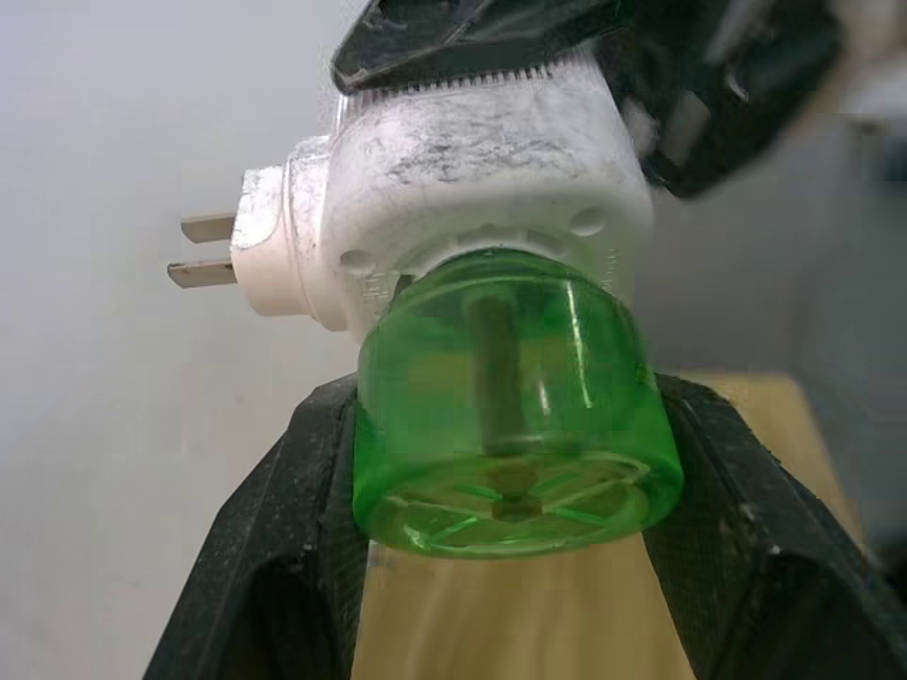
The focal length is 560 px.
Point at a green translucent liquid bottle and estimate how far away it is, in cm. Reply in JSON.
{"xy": [515, 438], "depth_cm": 6.1}
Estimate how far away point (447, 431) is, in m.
0.062
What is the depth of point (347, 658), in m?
0.069
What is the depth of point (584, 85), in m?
0.084
